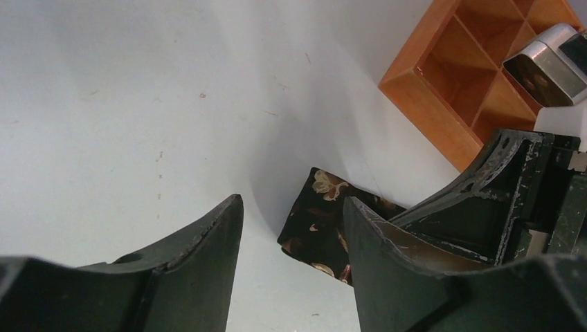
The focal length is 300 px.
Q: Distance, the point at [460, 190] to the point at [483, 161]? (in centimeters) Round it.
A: 3 cm
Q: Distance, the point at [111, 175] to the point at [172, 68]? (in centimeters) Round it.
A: 9 cm
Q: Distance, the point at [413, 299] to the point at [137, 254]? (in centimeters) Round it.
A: 7 cm
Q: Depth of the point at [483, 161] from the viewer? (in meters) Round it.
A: 0.19 m
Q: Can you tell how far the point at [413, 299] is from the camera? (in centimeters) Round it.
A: 6 cm
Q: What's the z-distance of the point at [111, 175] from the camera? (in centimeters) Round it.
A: 21 cm
